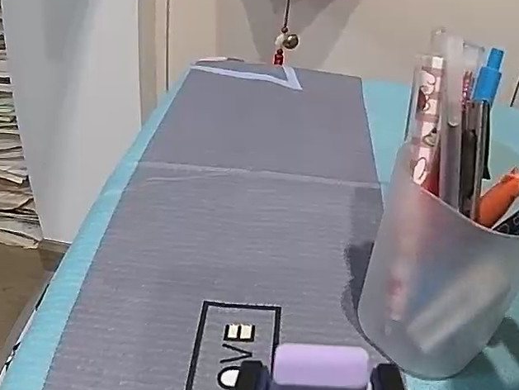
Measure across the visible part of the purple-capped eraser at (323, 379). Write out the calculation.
True size ≈ 2.2 cm
Endpoints: (272, 377), (368, 382)
Size in the image = √((368 - 272)² + (382 - 377)²) = 96 px
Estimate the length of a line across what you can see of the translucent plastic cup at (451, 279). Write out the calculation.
True size ≈ 6.6 cm
Endpoints: (375, 245), (510, 305)
Size in the image = √((510 - 375)² + (305 - 245)²) = 148 px
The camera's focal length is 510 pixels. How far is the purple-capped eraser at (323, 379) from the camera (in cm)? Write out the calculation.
Depth = focal length · true size / size in the image = 510 · 2.2 / 96 = 11.7 cm
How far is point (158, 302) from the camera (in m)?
0.244
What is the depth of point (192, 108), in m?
0.397
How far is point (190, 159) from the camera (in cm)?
34.0
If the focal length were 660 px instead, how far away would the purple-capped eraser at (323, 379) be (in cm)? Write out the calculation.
Depth = focal length · true size / size in the image = 660 · 2.2 / 96 = 15.1 cm
